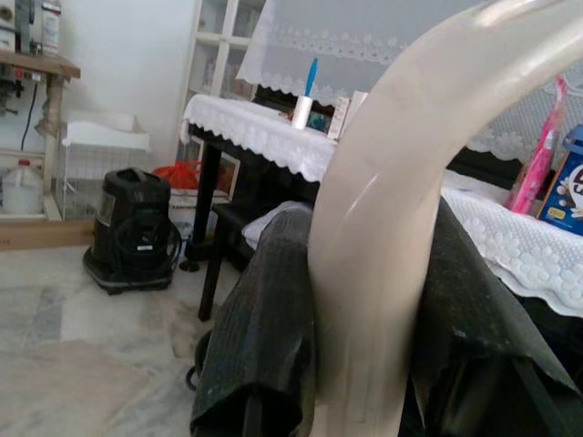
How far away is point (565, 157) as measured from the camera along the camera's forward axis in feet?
2.067

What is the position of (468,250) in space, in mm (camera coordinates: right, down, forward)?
(32, 8, 66)

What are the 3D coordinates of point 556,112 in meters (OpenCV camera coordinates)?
(0.517, -0.189, 0.723)

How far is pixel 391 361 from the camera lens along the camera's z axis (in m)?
0.068

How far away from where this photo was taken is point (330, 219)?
2.39 inches

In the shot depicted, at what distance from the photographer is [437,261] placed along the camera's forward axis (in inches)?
2.57

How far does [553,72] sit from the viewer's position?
0.061 m

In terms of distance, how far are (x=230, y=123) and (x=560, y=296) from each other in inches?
39.30

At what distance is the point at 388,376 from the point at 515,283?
671mm

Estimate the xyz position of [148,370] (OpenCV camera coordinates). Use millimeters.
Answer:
(-418, 465, 1028)

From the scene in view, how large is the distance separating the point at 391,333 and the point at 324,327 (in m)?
0.012

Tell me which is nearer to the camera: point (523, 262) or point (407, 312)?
point (407, 312)

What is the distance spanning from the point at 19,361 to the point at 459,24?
1241 mm

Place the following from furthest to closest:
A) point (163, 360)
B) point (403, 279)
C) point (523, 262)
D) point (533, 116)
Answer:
point (163, 360) → point (533, 116) → point (523, 262) → point (403, 279)

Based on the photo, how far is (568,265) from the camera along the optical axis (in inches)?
22.95

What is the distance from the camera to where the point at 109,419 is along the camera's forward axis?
0.878m

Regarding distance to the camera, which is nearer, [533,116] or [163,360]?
[533,116]

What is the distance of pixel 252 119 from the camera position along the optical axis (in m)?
1.145

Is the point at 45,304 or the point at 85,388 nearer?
the point at 85,388

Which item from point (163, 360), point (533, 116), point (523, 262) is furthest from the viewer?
point (163, 360)

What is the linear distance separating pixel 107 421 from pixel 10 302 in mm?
543

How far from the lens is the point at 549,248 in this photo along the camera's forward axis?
601mm

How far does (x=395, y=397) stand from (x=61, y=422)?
3.505 feet
